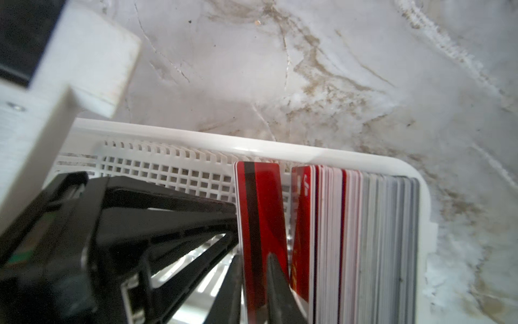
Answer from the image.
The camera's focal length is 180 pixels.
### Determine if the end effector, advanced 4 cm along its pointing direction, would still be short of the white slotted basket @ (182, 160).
yes

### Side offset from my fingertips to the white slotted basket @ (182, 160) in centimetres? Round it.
left 6 cm

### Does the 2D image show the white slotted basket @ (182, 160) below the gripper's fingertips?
no

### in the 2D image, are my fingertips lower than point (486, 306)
no

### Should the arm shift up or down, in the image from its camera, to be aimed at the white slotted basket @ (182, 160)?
up

